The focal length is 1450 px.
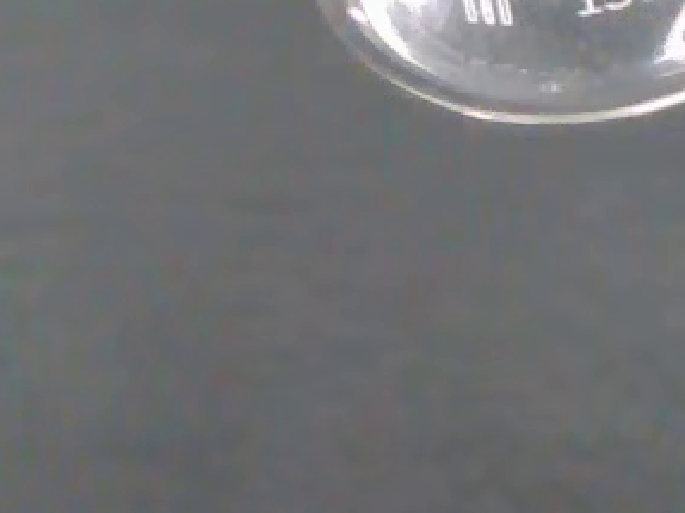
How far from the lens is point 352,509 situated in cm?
24.1

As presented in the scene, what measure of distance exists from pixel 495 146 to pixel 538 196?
0.054 ft

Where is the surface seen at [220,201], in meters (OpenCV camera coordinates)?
(-0.024, -0.011, 0.292)

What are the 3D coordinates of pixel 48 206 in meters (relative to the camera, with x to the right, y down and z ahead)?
(-0.059, -0.010, 0.298)

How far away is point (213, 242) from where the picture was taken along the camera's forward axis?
285 mm

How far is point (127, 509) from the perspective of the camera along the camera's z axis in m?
0.248

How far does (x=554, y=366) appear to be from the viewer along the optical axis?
25.3 cm

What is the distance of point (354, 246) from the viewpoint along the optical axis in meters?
0.279

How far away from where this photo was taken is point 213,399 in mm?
260

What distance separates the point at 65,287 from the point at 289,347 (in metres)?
0.049

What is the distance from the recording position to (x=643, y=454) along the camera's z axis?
23.8 centimetres

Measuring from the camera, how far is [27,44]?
1.093ft

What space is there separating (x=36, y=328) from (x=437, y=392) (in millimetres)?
79

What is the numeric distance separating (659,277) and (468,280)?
1.36 inches

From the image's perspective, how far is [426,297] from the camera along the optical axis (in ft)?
0.878

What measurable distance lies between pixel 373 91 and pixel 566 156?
45mm

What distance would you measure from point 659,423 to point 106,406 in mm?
98

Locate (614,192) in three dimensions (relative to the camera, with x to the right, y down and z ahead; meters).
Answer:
(0.052, -0.012, 0.277)
